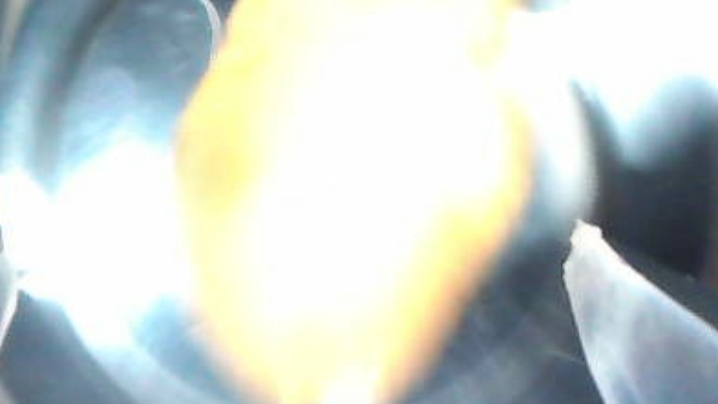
the potato at (351, 180) offset from gripper (L/R) = 0.01 m right.
camera range to the potato at (351, 180) = 0.13 m.
